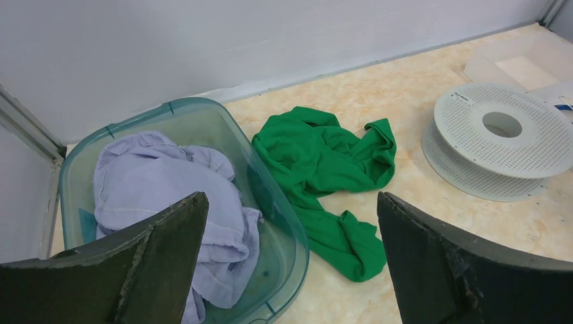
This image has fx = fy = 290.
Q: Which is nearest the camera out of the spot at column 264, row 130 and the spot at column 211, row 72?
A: the spot at column 264, row 130
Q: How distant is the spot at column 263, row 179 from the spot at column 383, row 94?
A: 34.7 centimetres
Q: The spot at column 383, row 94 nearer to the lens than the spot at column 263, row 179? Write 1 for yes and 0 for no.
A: 0
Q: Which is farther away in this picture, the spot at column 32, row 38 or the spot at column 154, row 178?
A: the spot at column 32, row 38
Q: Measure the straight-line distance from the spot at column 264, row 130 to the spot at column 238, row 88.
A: 21.9 centimetres
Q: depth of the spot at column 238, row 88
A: 61.8 centimetres
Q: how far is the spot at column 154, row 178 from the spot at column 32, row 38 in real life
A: 30.1 centimetres
